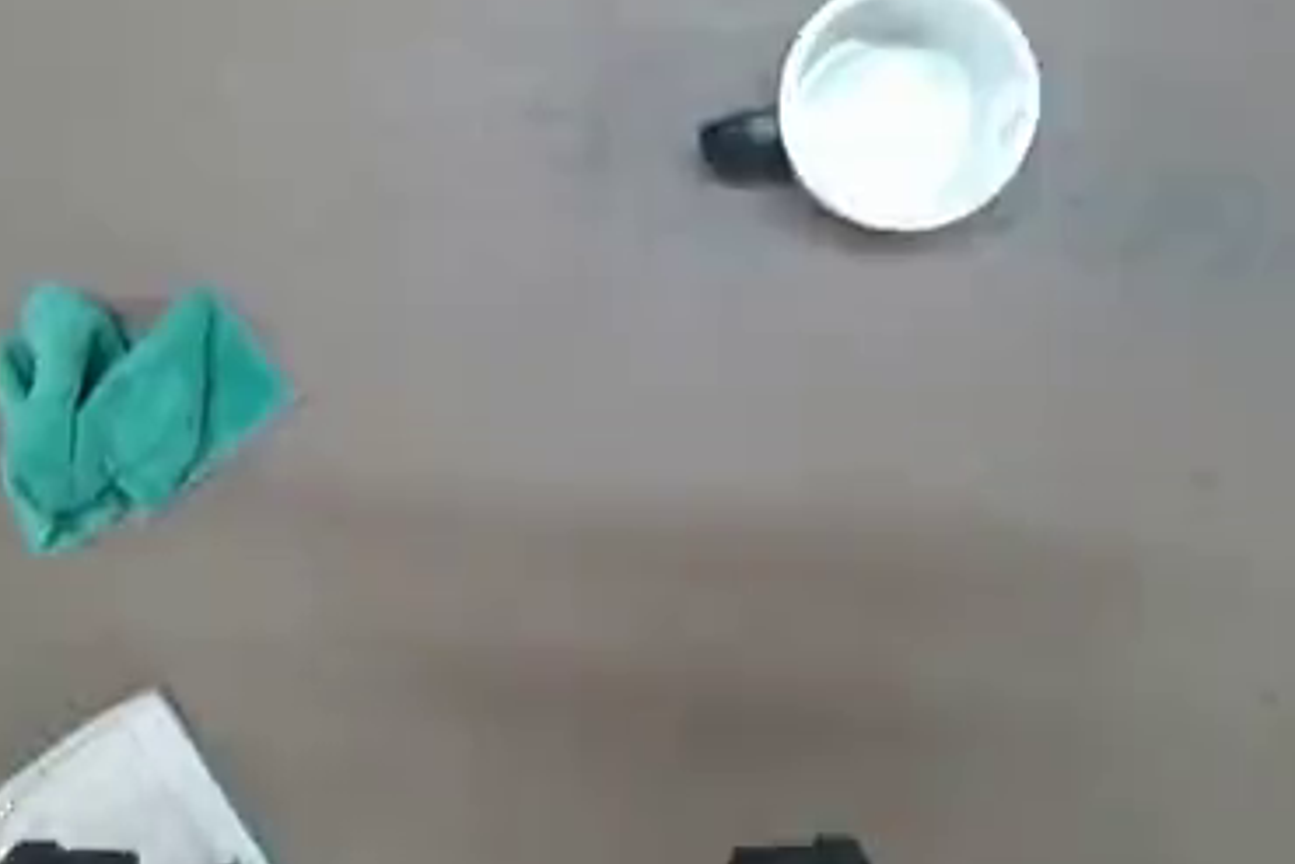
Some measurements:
Operator: Looking at the gripper camera image, is the small wrinkly teal-green cloth at (117, 418) wider than 30 cm?
Robot: No
Operator: in the image, relative to the small wrinkly teal-green cloth at (117, 418), is the white mug left or right?
Robot: right
Operator: Compared with the white mug, is the small wrinkly teal-green cloth at (117, 418) down or up in the picture?
Robot: down
